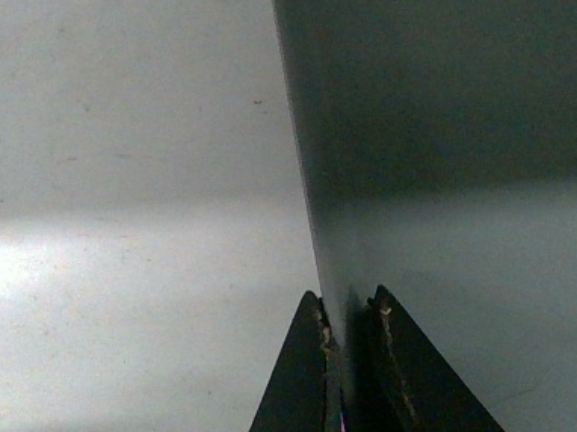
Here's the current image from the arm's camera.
Of the shelf at (37, 100) and the tray at (520, 100), the one farther from the camera is the shelf.
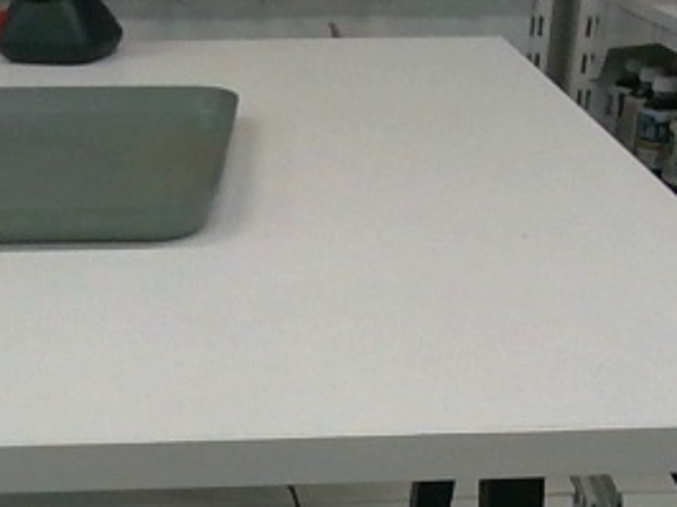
Of the point at (584, 67) and the point at (189, 253), the one farther from the camera is the point at (584, 67).
